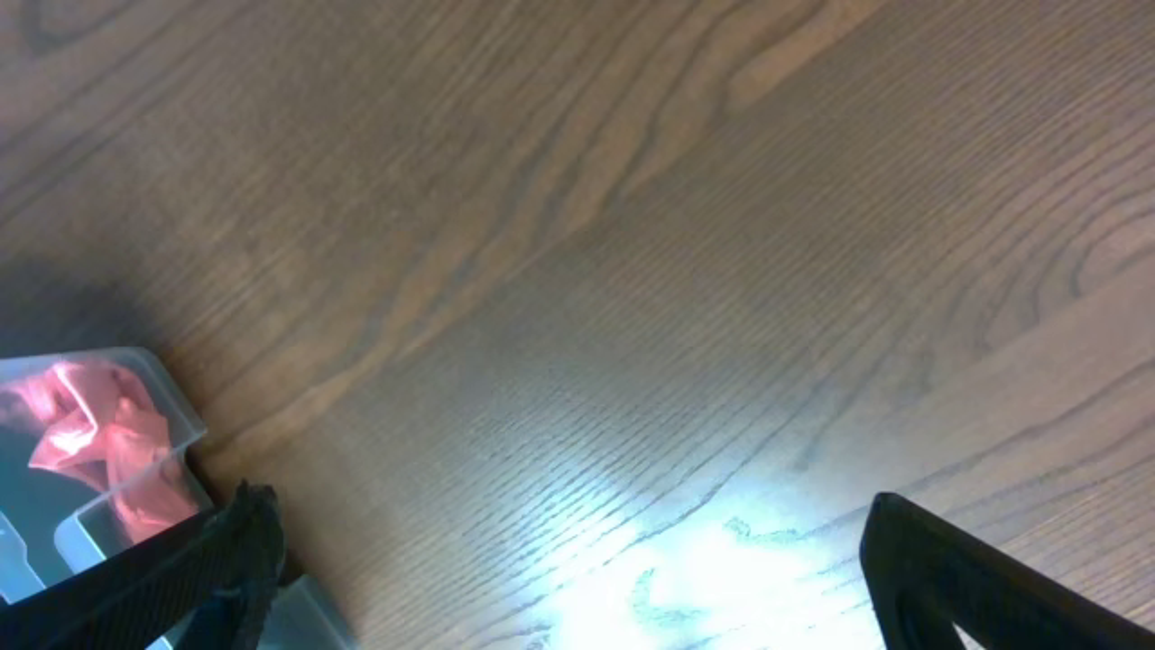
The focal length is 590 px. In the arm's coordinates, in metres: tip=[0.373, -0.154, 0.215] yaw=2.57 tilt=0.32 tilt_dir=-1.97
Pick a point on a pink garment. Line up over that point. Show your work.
Pink garment: pixel (105, 434)
Where the gripper would land: (598, 341)
Gap right in the picture ≈ -0.243 m
Gap up in the picture ≈ -0.042 m
Picture right, in the arm's axes = (cos(yaw), sin(yaw)) = (cos(2.57), sin(2.57)) = (-0.841, 0.541)
Picture up, in the arm's axes = (-sin(yaw), cos(yaw)) = (-0.541, -0.841)
Move = gap right * picture right + gap up * picture up = -0.243 * (-0.841, 0.541) + (-0.042) * (-0.541, -0.841) = (0.227, -0.096) m
Goal = tip + move = (0.373, -0.154) + (0.227, -0.096) = (0.600, -0.250) m
Length of the move = sqrt(0.227^2 + (-0.096)^2) = 0.246 m
Lined up to begin with (within 0.02 m)? 0.246 >= 0.02, so no
